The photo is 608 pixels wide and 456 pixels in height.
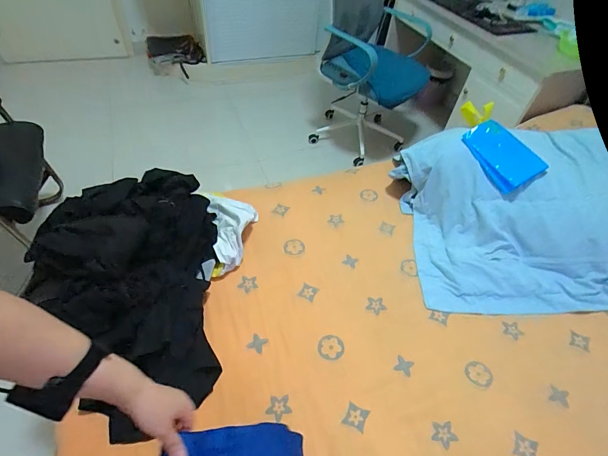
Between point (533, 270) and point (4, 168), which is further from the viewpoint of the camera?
point (4, 168)

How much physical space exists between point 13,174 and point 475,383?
157.0 centimetres

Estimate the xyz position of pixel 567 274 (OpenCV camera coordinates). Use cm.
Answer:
(69.6, 12.4, 88.8)

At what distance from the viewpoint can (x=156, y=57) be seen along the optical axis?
2.304 m

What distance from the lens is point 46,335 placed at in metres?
0.376

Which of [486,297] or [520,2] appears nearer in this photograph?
[486,297]

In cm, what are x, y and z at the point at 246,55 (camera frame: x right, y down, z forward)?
(-38.6, -115.3, 225.1)

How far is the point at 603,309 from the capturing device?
2.847ft

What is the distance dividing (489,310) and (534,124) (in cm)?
95.5

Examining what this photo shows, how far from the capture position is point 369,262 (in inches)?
35.91

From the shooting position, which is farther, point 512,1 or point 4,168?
point 512,1

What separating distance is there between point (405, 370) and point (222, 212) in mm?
591

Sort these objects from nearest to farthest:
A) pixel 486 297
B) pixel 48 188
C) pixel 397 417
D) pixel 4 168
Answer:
pixel 397 417
pixel 486 297
pixel 4 168
pixel 48 188

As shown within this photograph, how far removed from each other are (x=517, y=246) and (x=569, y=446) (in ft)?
1.496

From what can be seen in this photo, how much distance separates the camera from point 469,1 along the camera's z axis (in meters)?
1.724

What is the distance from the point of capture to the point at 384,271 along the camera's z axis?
893 mm

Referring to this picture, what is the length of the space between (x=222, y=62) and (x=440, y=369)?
7.150 ft

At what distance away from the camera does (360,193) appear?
1.090 meters

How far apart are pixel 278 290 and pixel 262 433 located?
337 mm

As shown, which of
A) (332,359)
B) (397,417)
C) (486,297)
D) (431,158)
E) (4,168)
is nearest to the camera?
(397,417)

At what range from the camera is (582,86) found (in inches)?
54.24

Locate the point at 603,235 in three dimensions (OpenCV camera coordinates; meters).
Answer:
(0.779, 0.021, 0.876)

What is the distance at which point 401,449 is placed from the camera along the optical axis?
632mm
